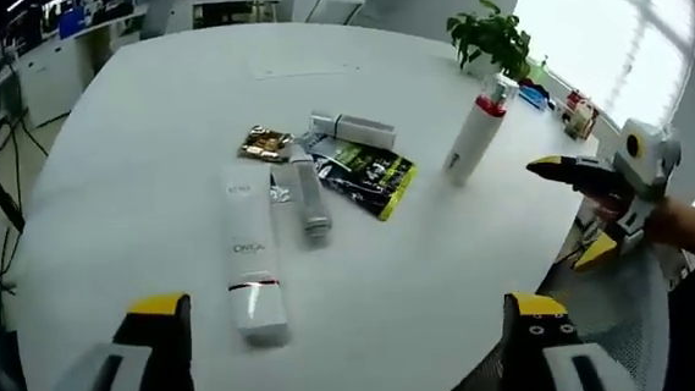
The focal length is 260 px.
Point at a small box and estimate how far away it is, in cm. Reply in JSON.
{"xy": [349, 128], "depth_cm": 35.0}
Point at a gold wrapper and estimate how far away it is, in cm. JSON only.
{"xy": [266, 143], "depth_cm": 33.1}
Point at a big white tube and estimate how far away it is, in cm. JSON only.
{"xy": [248, 262], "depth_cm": 18.4}
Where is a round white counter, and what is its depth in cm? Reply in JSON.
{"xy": [136, 133], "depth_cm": 29.5}
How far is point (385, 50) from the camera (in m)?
0.840
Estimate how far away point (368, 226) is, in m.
0.272
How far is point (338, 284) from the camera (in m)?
0.219
